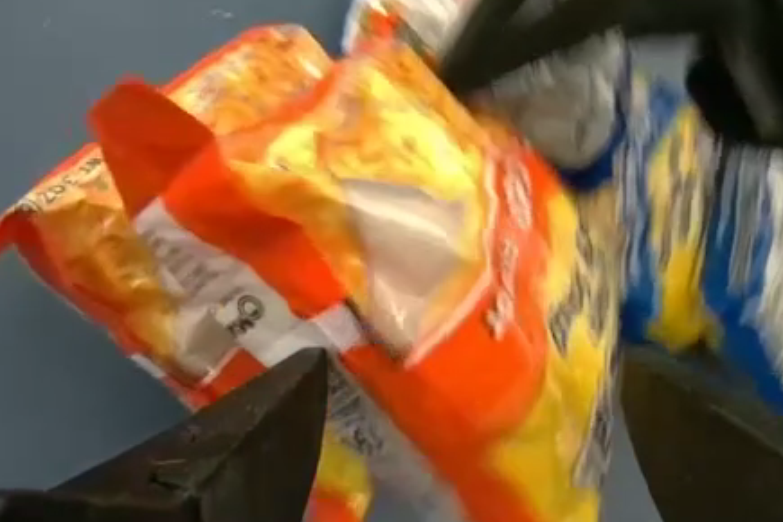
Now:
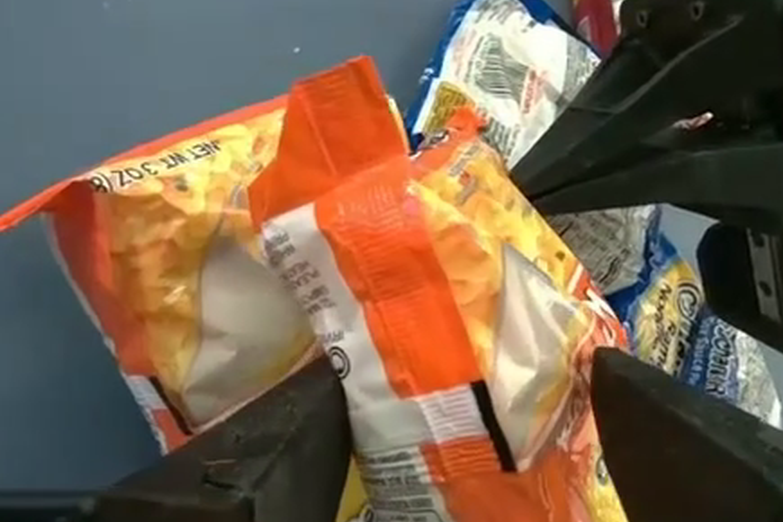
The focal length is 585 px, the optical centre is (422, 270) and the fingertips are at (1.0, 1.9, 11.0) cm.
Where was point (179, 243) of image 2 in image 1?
[120, 235]
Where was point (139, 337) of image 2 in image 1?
[123, 323]
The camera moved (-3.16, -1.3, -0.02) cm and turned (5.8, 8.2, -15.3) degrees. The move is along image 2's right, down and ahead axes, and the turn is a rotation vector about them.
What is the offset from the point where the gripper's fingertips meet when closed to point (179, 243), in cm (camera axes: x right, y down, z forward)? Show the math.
In image 1: (120, 235)
Lens distortion: small
With the camera's turn undone = (120, 235) rotated by (-5.8, -8.2, 15.3) degrees = (23, 197)
Disparity in x = 23 - 179 = -156 px
Pixels from centre = 23 - 422 = -399 px
Depth = (focal length * move right - pixels from centre * move ahead) / disparity = (585 * (-3.16) - (-399) * (-0.02)) / (-156) = (-1848.6 - 7.98) / (-156) = -1856.58 / (-156) = 11.9 cm
Right of the camera = (x - centre x) * depth / focal length = (179 - 422) * 11.9 / 585 = -4.9 cm
Down from the camera = (y - centre y) * depth / focal length = (243 - 270) * 11.9 / 585 = -0.5 cm
Offset = (right, down, depth) - fingertips = (-4.9, -0.5, 11.9) - (1.0, 1.9, 11.0) = (-5.9, -2.4, 0.9) cm
Would closing now pinch that exact spot? no
